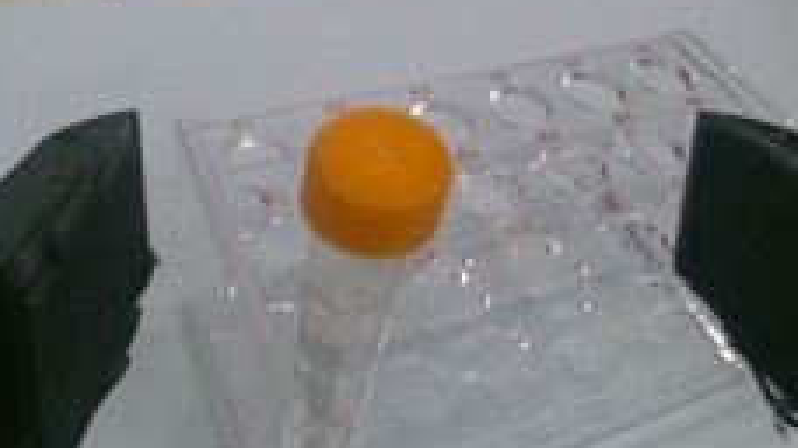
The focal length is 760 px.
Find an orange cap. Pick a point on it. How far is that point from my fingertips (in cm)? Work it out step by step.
Where the fingertips would meet: pixel (403, 160), depth ≈ 11.2 cm
Orange cap: pixel (376, 190), depth ≈ 10.3 cm
Ahead = object depth - fingertip depth = 10.3 - 11.2 = -0.9 cm
Right of the fingertips ≈ -0.4 cm
Down from the fingertips ≈ 0.4 cm
Distance = √(ahead² + right² + down²) = √((-0.9)² + (-0.4)² + 0.4²) = 1.1 cm
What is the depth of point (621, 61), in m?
0.216
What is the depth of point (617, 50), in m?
0.220
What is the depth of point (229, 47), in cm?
31.7
